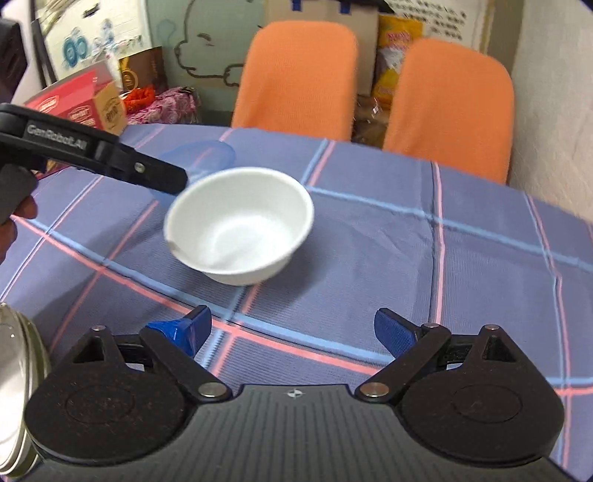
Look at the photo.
range the surface at (x=134, y=46) to the surface at (x=150, y=48): 17.1 centimetres
range the surface at (x=116, y=220) to the surface at (x=118, y=158): 21.1 centimetres
viewer distance to the surface at (x=412, y=75): 60.3 centimetres
nearest pick (the surface at (x=118, y=158), the surface at (x=150, y=48)): the surface at (x=118, y=158)
